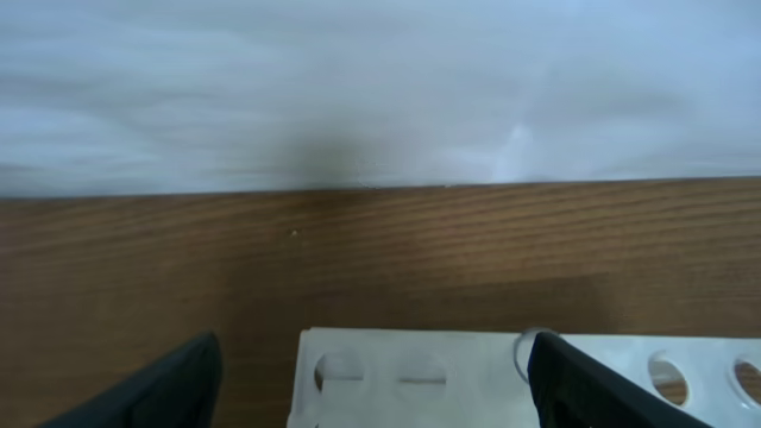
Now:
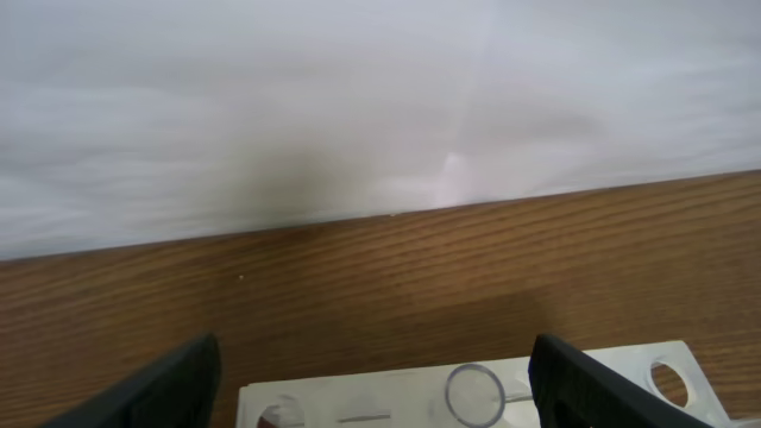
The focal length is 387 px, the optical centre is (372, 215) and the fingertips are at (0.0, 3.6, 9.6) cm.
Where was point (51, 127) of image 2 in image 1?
[129, 68]
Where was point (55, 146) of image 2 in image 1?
[130, 88]
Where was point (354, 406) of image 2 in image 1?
[412, 363]
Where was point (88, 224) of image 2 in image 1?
[154, 168]
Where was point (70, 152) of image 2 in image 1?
[144, 95]
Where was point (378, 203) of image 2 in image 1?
[434, 173]
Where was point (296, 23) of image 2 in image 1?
out of view
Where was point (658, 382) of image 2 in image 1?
[741, 377]
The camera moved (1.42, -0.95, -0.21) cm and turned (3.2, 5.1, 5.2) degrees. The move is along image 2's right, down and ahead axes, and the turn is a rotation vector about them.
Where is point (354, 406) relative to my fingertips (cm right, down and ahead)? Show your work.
Same point in image 1: (412, 363)
Lens distortion: small
With the camera's turn undone = (412, 363) rotated by (-3.2, -5.1, -5.2) degrees = (392, 384)
Shift in x = 392 - 354 = 38 px
Pixels from centre = 392 - 372 = 20 px
Depth = (focal length × move right - pixels from centre × move ahead) / shift = (387 × 1.42 - 20 × (-0.21)) / 38 = (549.54 - (-4.2)) / 38 = 553.74 / 38 = 14.6 cm
Right of the camera = (x - centre x) × depth / focal length = (354 - 372) × 14.6 / 387 = -0.7 cm
Down from the camera = (y - centre y) × depth / focal length = (406 - 215) × 14.6 / 387 = 7.2 cm
Offset = (right, down, depth) - fingertips = (-0.7, 7.2, 14.6) - (0.0, 3.6, 9.6) = (-0.7, 3.6, 5.0) cm
Between the fingers? no
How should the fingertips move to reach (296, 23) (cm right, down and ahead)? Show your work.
Same point in image 1: out of view, so can't triangulate
Depth by eye ≈ 17.6 cm
Right of the camera = (x - centre x) × depth / focal length = (296 - 372) × 17.6 / 387 = -3.5 cm
Down from the camera = (y - centre y) × depth / focal length = (23 - 215) × 17.6 / 387 = -8.7 cm
Offset = (right, down, depth) - fingertips = (-3.5, -8.7, 17.6) - (0.0, 3.6, 9.6) = (-3.5, -12.3, 8.0) cm
Between the fingers? no
